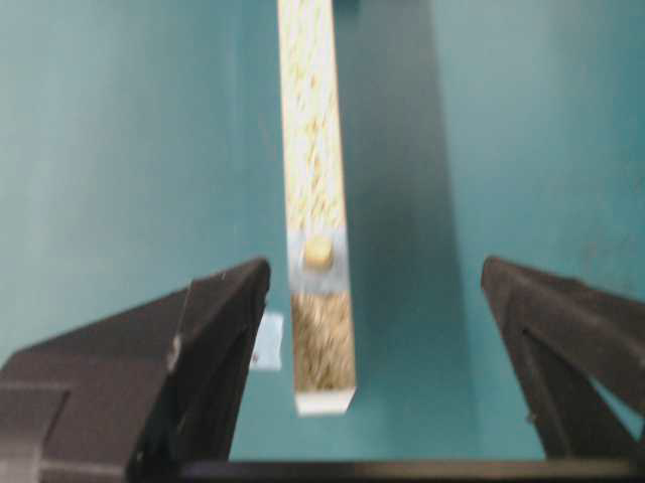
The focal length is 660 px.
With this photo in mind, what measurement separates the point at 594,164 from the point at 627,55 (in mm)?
54

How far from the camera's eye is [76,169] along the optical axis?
0.818 feet

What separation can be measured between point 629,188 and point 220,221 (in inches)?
5.93

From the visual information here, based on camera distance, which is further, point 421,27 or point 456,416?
point 421,27

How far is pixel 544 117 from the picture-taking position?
254 mm

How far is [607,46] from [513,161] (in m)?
0.068

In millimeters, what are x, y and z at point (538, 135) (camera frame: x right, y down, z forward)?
(84, -44, 251)

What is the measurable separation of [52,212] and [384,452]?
147mm

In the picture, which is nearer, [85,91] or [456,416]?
[456,416]

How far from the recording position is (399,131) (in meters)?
0.252

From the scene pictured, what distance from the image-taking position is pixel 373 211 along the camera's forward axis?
240 millimetres

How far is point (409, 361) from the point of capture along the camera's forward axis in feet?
0.716

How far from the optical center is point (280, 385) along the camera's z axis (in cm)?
21.6

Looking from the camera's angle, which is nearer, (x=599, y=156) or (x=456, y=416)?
(x=456, y=416)

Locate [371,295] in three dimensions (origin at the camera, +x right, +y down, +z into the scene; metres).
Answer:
(0.018, 0.016, 0.227)

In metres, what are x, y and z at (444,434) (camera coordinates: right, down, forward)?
(0.040, 0.059, 0.209)

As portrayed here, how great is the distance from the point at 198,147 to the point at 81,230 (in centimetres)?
5.3

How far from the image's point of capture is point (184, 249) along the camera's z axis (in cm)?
23.6

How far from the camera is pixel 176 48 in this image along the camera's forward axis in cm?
26.9

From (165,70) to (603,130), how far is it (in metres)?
0.173

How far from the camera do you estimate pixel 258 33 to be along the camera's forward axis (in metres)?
0.271
